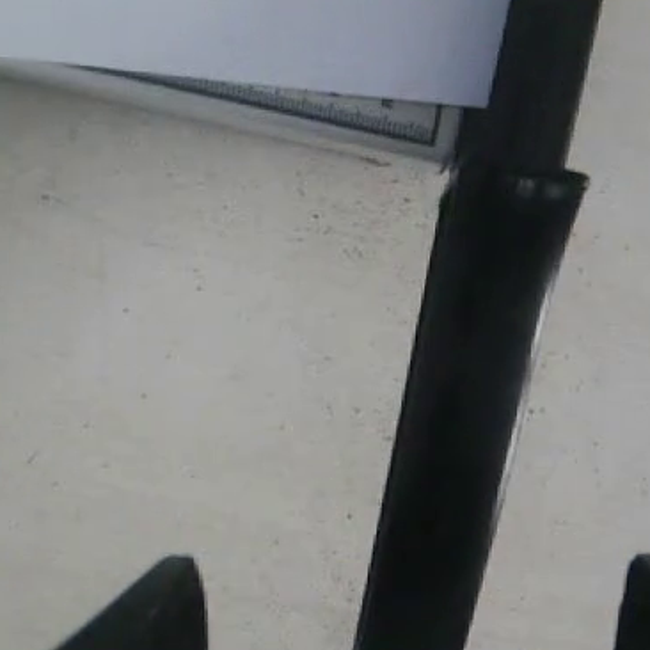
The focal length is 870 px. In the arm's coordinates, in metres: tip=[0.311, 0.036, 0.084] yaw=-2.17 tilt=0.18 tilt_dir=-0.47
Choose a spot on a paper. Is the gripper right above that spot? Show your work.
Paper: at (382, 47)
Spot straight below the gripper: (416, 555)
Offset right in the picture ≈ -0.008 m
Offset up in the picture ≈ 0.085 m
Picture right, in the arm's axes = (cos(yaw), sin(yaw)) = (cos(-2.17), sin(-2.17)) = (-0.564, -0.826)
Picture up, in the arm's axes = (-sin(yaw), cos(yaw)) = (0.826, -0.564)
Move = offset right × picture right + offset up × picture up = -0.008 × (-0.564, -0.826) + 0.085 × (0.826, -0.564) = (0.075, -0.041) m
Target = tip + move = (0.311, 0.036) + (0.075, -0.041) = (0.386, -0.005) m
Length of the move = √(0.075² + (-0.041)²) = 0.085 m
Lined up (within 0.02 m)? 0.085 ≥ 0.02, so no
